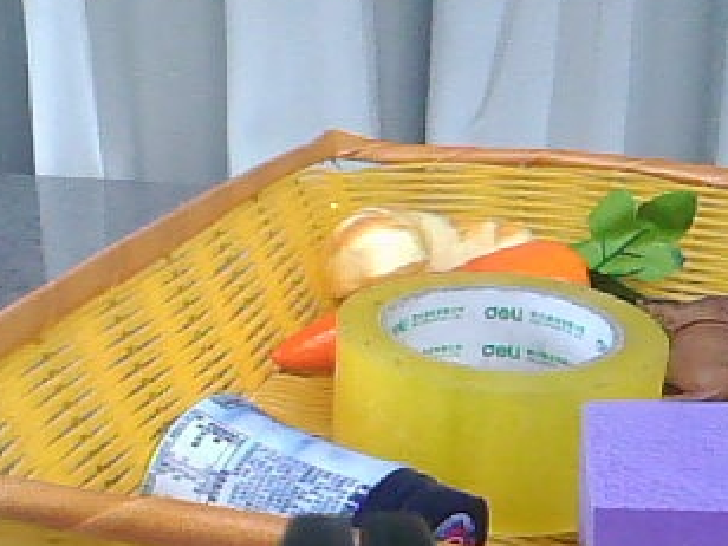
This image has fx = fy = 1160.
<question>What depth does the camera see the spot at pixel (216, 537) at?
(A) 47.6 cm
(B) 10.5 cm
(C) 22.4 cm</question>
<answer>C</answer>
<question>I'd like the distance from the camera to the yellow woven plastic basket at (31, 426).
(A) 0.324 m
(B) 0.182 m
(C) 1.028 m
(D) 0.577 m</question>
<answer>A</answer>
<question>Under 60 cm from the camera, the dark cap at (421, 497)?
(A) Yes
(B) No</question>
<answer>A</answer>
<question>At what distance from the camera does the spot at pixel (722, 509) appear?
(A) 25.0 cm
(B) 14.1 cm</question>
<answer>A</answer>
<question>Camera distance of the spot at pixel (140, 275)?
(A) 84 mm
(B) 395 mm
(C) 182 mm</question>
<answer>B</answer>
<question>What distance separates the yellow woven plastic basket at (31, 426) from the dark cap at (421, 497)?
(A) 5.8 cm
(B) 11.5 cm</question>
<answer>B</answer>
